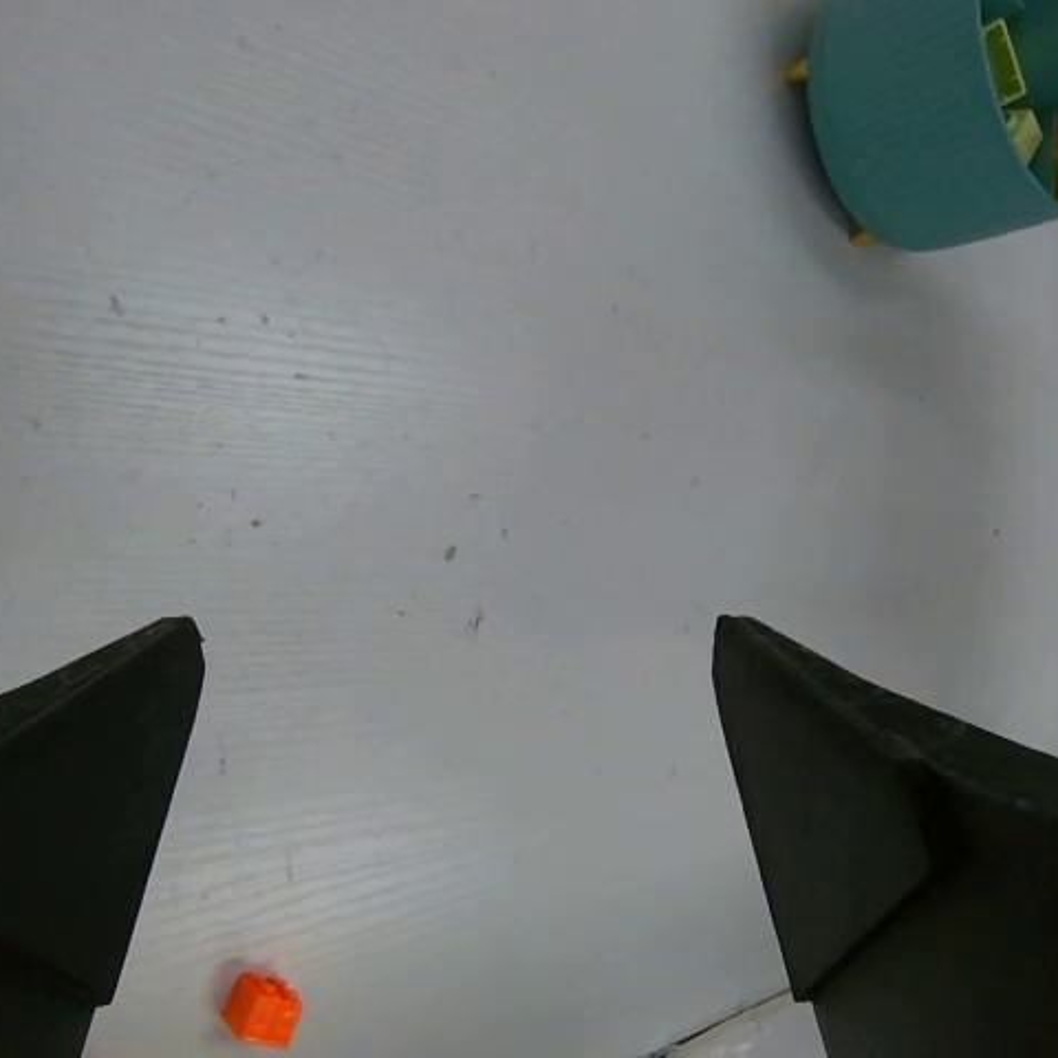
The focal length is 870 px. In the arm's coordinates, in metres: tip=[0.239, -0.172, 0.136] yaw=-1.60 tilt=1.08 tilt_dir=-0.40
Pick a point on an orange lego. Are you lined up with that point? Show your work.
Orange lego: pixel (265, 1008)
Where the gripper would land, going straight down: (219, 624)
Error right in the picture ~ 0.012 m
Error up in the picture ~ -0.111 m
Picture right, in the arm's axes = (cos(yaw), sin(yaw)) = (cos(-1.60), sin(-1.60)) = (-0.029, -1.000)
Picture up, in the arm's axes = (-sin(yaw), cos(yaw)) = (1.000, -0.029)
Move = error right * picture right + error up * picture up = 0.012 * (-0.029, -1.000) + (-0.111) * (1.000, -0.029) = (-0.111, -0.009) m
New position = tip + move = (0.239, -0.172) + (-0.111, -0.009) = (0.128, -0.181) m
Length of the move = sqrt((-0.111)**2 + (-0.009)**2) = 0.111 m
Lined up (within 0.02 m)? 0.111 >= 0.02, so no
